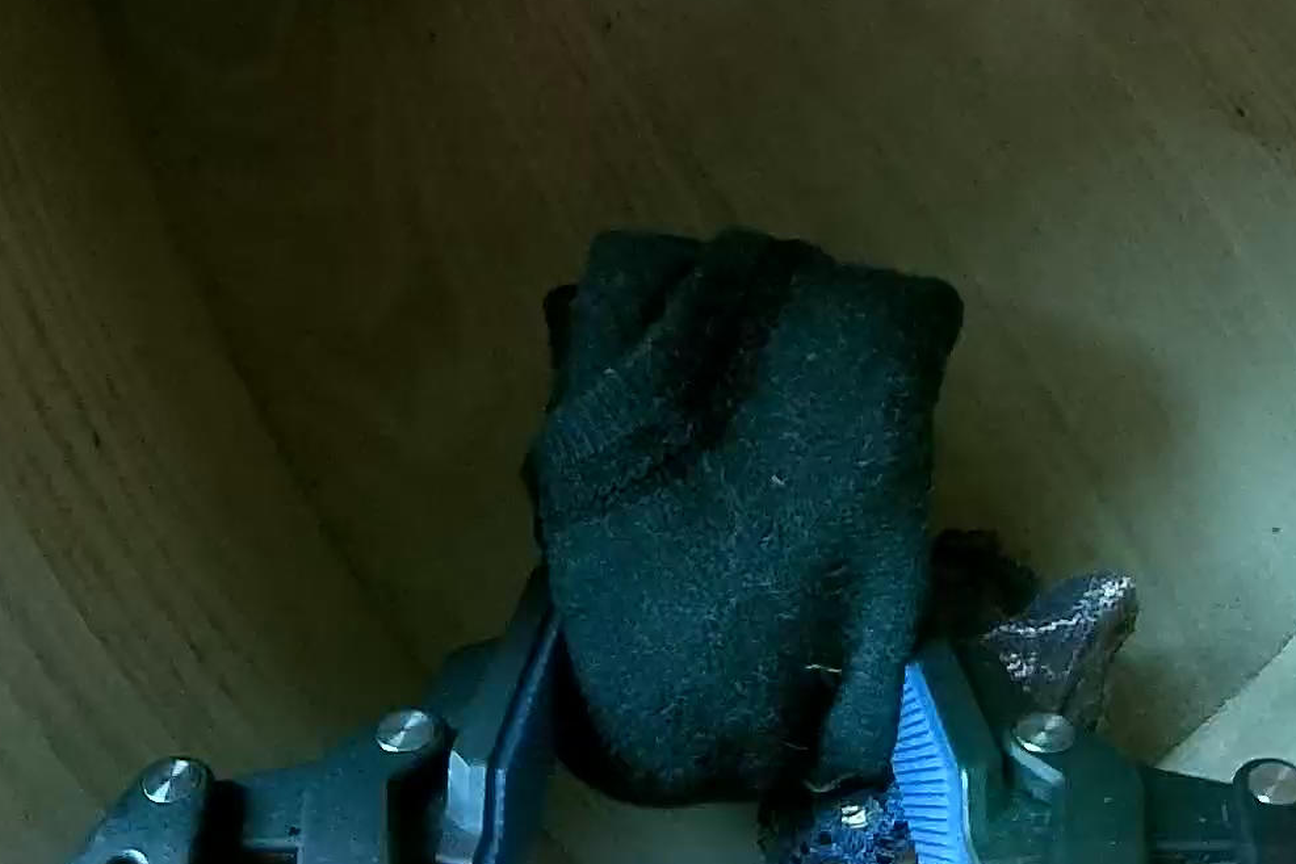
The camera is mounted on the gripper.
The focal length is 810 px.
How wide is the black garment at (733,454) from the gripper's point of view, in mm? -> 50 mm
